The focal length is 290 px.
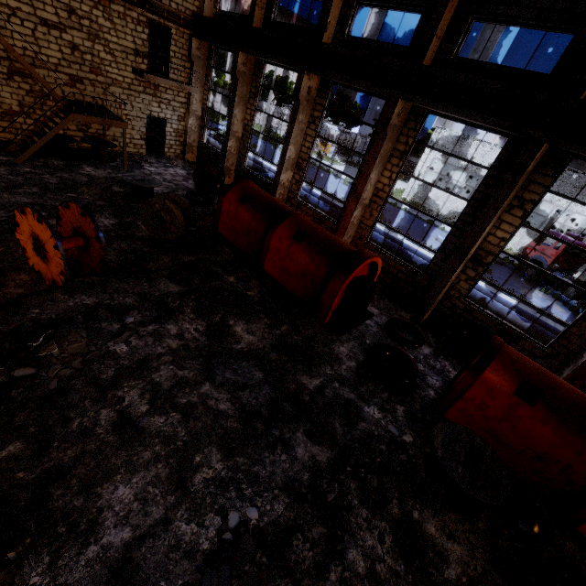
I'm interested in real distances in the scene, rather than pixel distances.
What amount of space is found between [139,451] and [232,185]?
9615mm

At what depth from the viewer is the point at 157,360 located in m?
6.43

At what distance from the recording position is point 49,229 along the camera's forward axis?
20.4 ft

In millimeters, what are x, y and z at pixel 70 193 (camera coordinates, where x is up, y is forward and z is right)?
(3812, 11242, -8555)

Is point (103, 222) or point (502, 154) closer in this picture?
point (502, 154)

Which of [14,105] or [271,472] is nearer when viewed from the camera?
[271,472]

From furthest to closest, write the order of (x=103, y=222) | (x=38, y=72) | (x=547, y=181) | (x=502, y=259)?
(x=502, y=259), (x=38, y=72), (x=103, y=222), (x=547, y=181)

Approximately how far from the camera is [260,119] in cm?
4978

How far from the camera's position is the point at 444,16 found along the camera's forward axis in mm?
8969

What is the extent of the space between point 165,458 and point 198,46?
20461mm

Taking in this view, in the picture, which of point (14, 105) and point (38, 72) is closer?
point (38, 72)

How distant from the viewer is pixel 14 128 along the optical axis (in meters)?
13.6

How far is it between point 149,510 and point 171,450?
89cm

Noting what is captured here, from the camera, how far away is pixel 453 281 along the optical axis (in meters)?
10.9

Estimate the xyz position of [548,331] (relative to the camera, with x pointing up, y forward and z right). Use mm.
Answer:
(-1599, 12039, 10478)

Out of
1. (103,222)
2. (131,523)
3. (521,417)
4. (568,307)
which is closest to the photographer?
(131,523)

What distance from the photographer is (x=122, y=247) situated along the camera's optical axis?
948 cm

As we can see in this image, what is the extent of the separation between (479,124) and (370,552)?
36.6ft

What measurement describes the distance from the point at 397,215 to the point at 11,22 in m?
26.4

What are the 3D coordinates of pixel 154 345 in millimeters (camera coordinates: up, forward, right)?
(-1207, 6719, -3181)

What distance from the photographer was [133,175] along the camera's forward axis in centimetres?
1280

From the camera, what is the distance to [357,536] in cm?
491

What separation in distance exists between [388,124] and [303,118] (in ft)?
15.2
